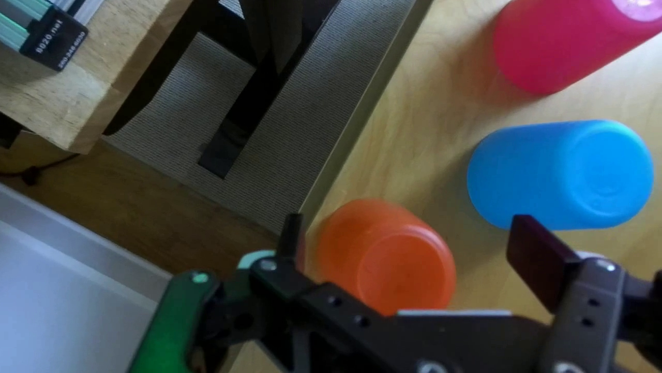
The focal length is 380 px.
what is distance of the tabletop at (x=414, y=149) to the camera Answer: 270 mm
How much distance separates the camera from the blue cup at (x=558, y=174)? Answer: 193 mm
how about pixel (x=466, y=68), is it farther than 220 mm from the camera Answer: Yep
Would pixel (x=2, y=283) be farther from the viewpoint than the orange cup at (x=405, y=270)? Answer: Yep
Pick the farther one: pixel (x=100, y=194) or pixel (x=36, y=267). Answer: Pixel (x=100, y=194)
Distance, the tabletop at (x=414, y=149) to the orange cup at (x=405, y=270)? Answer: 114 mm
